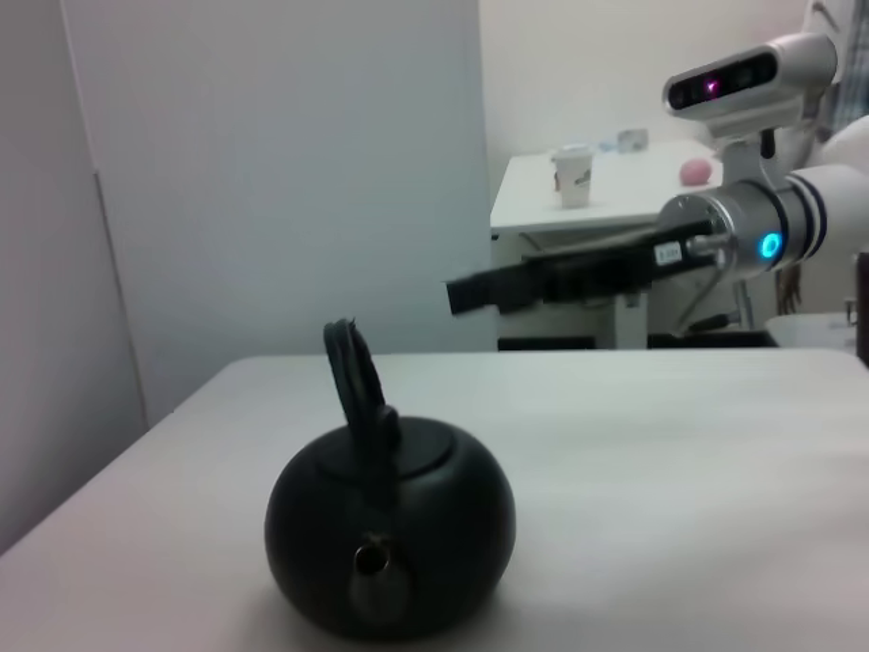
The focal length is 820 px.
**Which way should a wrist camera swing, left or right, to re-center its view from the paper cup to the teapot? Format: JSON**
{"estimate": "left"}

**If a photographer sorted just the paper cup and the handle into near and far layers, would the paper cup go in the background or the foreground? Format: JSON**
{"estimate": "the background"}

**Putting the teapot and the paper cup in a lunchbox without changing their sideways order in the image, on which side does the teapot end up: left or right? Format: JSON**
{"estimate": "left"}

**Suppose the handle and the paper cup were aligned directly in front of the lens, one behind the other. Which would be hidden, the handle or the paper cup? Format: JSON**
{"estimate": "the paper cup"}

